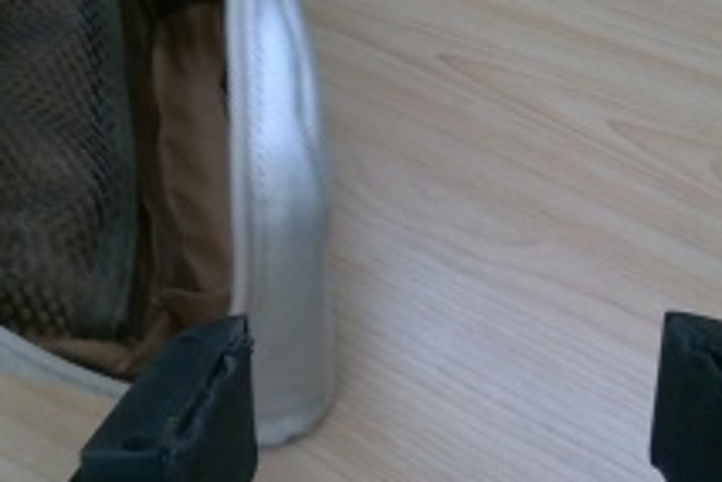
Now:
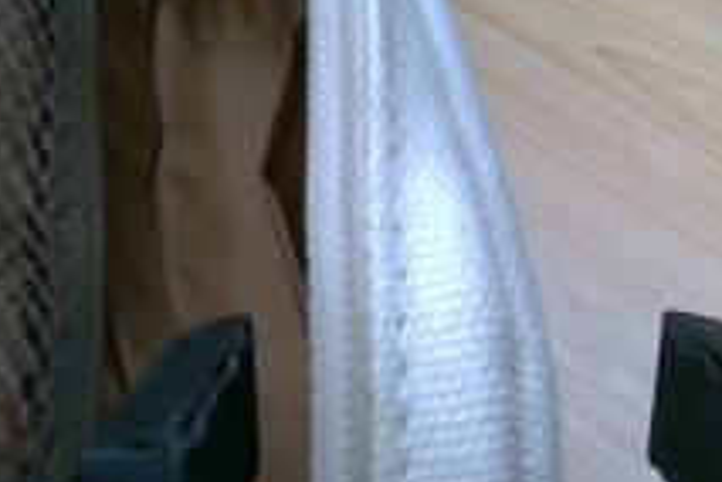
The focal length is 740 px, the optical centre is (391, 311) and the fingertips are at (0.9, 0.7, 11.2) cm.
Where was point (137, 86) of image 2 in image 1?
[142, 90]
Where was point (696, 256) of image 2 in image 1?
[497, 163]
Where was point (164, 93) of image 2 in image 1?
[160, 97]
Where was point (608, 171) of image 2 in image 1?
[445, 123]
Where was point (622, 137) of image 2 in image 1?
[455, 104]
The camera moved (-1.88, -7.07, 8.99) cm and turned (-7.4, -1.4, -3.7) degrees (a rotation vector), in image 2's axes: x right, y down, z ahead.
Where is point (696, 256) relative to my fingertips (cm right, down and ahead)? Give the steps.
In image 1: (497, 163)
Lens distortion: small
Without the rotation = (497, 163) rotated by (7.4, 1.4, 3.7) degrees = (532, 68)
Disparity in y = 68 - 256 = -188 px
Pixels from centre = 68 - 311 = -243 px
Depth = (focal length * move down - pixels from centre * move ahead) / disparity = (740 * (-7.07) - (-243) * 8.99) / (-188) = (-5231.8 - (-2184.57)) / (-188) = -3047.23 / (-188) = 16.2 cm
Right of the camera = (x - centre x) * depth / focal length = (696 - 391) * 16.2 / 740 = 6.7 cm
Down from the camera = (y - centre y) * depth / focal length = (256 - 311) * 16.2 / 740 = -1.2 cm
Offset = (right, down, depth) - fingertips = (6.7, -1.2, 16.2) - (0.9, 0.7, 11.2) = (5.8, -1.9, 5.0) cm
Between the fingers? no
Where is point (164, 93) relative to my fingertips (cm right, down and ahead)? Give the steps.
In image 1: (160, 97)
Lens distortion: small
Without the rotation = (160, 97) rotated by (7.4, 1.4, 3.7) degrees = (187, -24)
Disparity in y = -24 - 93 = -117 px
Pixels from centre = -24 - 311 = -335 px
Depth = (focal length * move down - pixels from centre * move ahead) / disparity = (740 * (-7.07) - (-335) * 8.99) / (-117) = (-5231.8 - (-3011.65)) / (-117) = -2220.15 / (-117) = 19.0 cm
Right of the camera = (x - centre x) * depth / focal length = (164 - 391) * 19.0 / 740 = -5.8 cm
Down from the camera = (y - centre y) * depth / focal length = (93 - 311) * 19.0 / 740 = -5.6 cm
Offset = (right, down, depth) - fingertips = (-5.8, -5.6, 19.0) - (0.9, 0.7, 11.2) = (-6.7, -6.3, 7.8) cm
Between the fingers? no
